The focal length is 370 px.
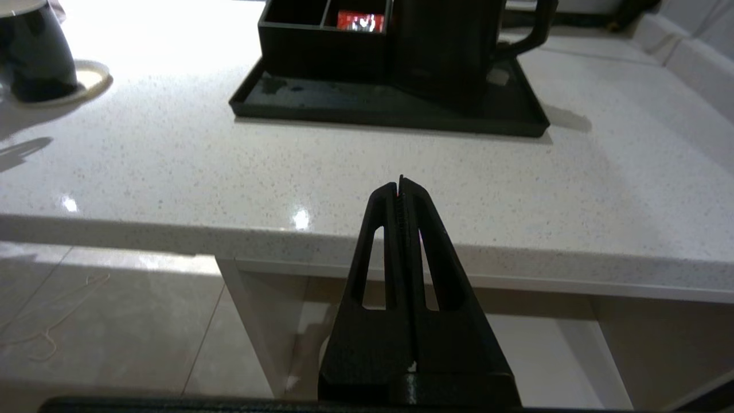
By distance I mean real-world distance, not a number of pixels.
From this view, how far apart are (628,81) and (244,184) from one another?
0.494m

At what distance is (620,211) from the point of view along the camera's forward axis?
0.311m

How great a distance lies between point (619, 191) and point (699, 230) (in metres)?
0.064

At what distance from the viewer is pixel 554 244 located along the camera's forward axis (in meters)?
0.291

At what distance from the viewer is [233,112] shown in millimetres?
411

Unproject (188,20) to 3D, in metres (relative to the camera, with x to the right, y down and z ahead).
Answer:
(-0.286, -0.299, 0.589)

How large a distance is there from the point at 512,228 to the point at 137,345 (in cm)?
127.4

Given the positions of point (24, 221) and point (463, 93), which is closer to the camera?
point (24, 221)

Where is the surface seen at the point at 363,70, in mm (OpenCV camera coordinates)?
(-5, -176, 474)

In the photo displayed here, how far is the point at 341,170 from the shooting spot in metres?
0.348

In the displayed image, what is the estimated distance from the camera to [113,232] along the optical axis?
1.039 feet

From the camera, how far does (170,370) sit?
3.632 feet

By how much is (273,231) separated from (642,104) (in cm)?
44.8

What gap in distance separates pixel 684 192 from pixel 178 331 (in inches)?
51.36

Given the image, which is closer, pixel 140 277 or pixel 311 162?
pixel 311 162

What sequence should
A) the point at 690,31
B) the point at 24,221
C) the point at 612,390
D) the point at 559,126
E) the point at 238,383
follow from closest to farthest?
1. the point at 24,221
2. the point at 559,126
3. the point at 690,31
4. the point at 612,390
5. the point at 238,383

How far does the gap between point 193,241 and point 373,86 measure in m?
0.281

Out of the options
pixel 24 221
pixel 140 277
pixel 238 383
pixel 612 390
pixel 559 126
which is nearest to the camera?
pixel 24 221

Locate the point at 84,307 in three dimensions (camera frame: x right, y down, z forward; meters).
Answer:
(-0.961, 0.339, 1.254)

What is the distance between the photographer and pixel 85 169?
0.345 m

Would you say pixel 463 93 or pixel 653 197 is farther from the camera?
pixel 463 93

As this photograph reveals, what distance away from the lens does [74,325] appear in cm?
121.1

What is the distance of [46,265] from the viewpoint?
1.353 m
